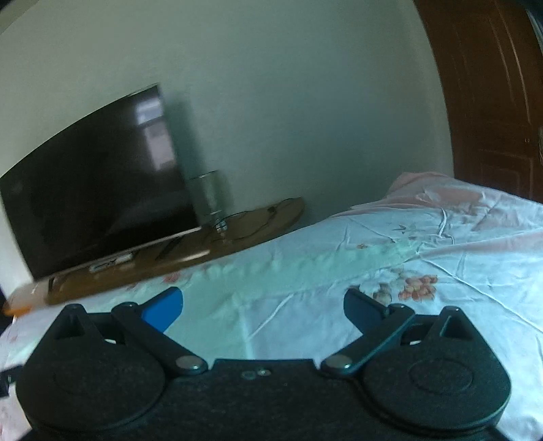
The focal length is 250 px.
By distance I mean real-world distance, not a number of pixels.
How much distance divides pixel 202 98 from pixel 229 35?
0.395 m

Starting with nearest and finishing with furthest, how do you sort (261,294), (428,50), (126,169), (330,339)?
(330,339)
(261,294)
(126,169)
(428,50)

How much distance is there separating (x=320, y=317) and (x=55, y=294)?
4.504 ft

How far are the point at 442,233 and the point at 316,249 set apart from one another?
0.312 metres

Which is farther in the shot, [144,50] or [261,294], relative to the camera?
[144,50]

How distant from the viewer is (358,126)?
4.153 feet

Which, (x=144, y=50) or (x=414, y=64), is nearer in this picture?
(x=144, y=50)

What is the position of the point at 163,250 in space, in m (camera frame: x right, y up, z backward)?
(-0.464, -0.084, -1.138)

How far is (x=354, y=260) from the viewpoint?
0.523 meters

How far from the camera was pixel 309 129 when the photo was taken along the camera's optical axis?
1251 millimetres

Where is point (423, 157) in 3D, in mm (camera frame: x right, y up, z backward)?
(1032, 477, -1355)

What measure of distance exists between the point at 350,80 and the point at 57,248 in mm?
1835

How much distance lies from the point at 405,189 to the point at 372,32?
3.706 feet

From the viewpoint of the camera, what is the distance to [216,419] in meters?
0.039

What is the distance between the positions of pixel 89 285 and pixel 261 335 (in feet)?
3.563

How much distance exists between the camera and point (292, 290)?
0.491 m

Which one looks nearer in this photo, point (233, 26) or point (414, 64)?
point (233, 26)

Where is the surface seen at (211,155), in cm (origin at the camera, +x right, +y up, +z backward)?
(-25.8, 39.1, -124.4)

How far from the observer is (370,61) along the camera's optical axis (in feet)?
3.746

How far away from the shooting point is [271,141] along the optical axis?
4.116 feet

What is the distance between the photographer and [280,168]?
4.272 ft

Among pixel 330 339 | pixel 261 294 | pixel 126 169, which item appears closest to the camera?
pixel 330 339

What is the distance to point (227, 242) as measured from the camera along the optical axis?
1045 millimetres
